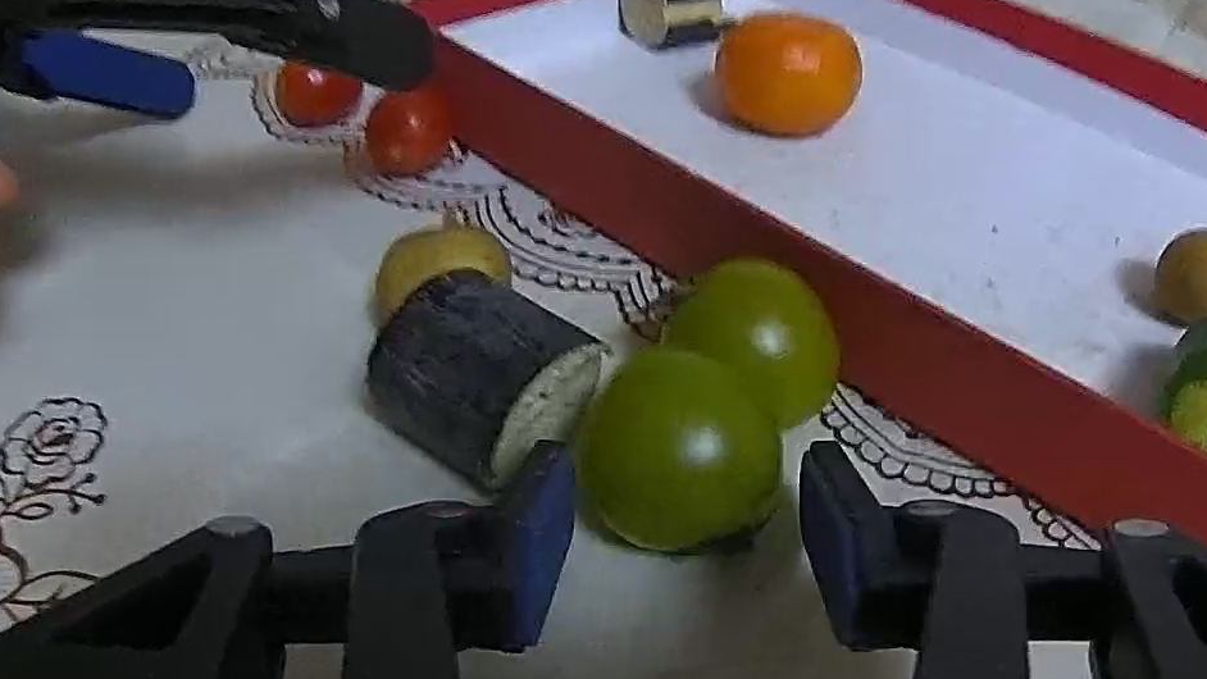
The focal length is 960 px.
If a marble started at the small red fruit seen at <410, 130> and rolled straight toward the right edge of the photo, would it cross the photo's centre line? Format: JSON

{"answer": "yes"}

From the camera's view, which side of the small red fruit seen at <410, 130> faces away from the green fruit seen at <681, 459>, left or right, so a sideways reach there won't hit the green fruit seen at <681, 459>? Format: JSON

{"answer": "left"}

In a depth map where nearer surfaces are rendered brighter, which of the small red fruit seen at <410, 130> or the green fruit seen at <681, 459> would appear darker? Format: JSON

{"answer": "the small red fruit"}

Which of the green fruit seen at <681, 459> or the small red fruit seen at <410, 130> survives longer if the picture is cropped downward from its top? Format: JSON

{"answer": "the green fruit"}

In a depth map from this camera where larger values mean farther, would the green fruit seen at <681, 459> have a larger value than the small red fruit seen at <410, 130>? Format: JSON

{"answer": "no"}

